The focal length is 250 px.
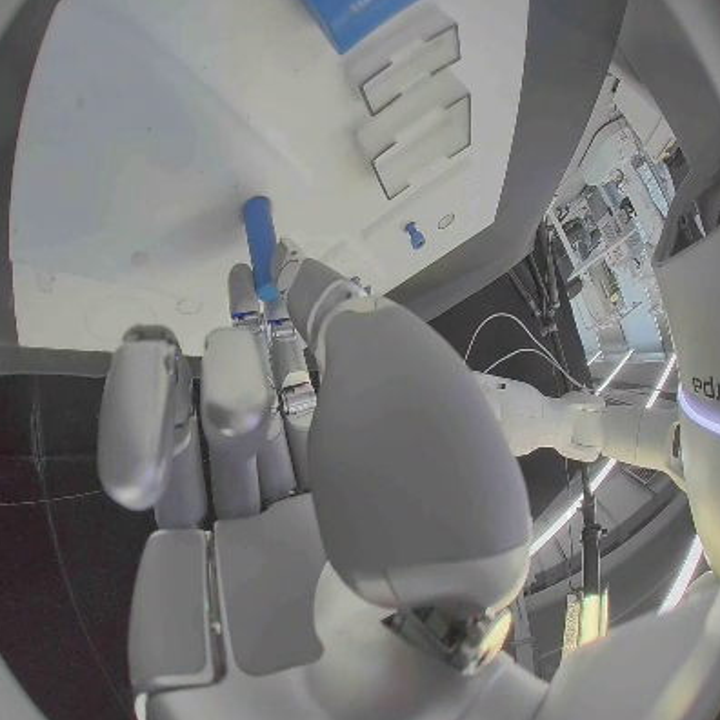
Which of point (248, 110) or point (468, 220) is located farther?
point (468, 220)

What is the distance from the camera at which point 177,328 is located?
19.7 cm

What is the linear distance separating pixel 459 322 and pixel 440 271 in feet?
1.192

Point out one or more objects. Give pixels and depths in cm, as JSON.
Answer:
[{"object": "slim blue peg", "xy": [260, 242], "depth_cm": 11.5}]

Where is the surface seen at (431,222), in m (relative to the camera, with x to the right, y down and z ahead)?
(0.076, -0.113, 0.234)

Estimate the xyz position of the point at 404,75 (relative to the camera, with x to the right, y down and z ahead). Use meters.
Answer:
(0.024, -0.108, 0.086)

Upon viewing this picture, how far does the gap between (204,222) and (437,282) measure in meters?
0.401

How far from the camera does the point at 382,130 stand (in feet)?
0.357

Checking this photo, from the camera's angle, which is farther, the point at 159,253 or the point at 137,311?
the point at 137,311

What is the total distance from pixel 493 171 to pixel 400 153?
0.483 ft

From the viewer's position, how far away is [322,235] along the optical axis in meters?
0.188

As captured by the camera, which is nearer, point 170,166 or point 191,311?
point 170,166

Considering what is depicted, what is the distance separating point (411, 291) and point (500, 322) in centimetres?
43.5

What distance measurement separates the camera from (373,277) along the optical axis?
0.290 m

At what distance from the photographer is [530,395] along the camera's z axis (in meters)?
0.378

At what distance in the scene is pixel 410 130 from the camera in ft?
0.368

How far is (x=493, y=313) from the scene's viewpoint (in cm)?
69.2

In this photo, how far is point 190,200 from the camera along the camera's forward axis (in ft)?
0.343
